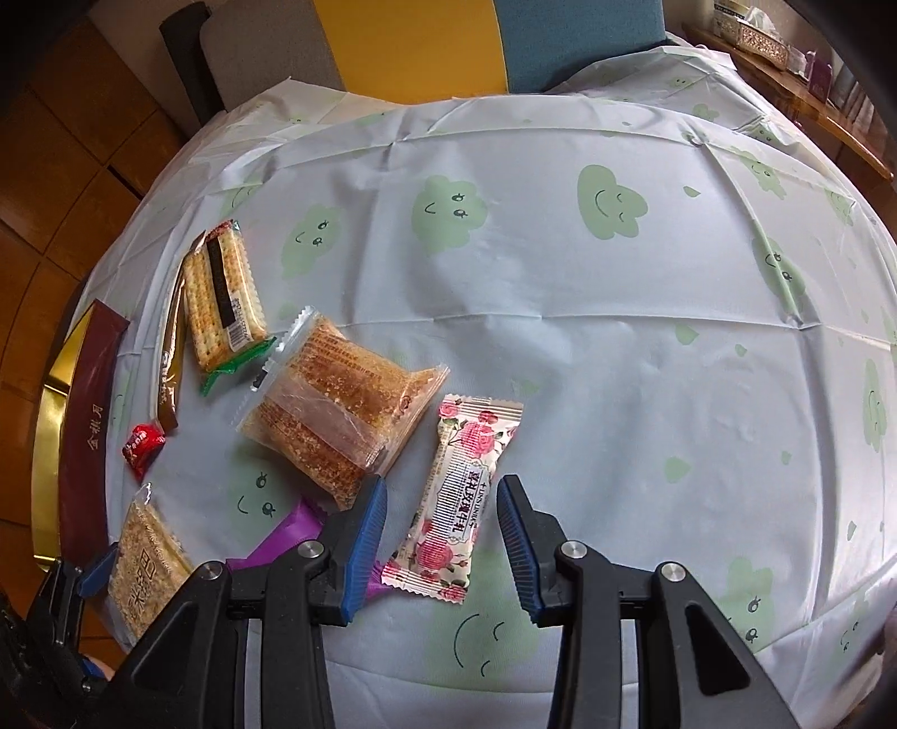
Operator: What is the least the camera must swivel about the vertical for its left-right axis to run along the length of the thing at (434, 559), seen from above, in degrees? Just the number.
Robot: 73
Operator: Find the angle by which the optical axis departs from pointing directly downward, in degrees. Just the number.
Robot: 25
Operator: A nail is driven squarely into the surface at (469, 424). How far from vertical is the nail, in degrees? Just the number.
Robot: 28
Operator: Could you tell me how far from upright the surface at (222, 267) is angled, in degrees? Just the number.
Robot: 76
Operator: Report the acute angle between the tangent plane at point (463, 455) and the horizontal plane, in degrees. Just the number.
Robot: 8
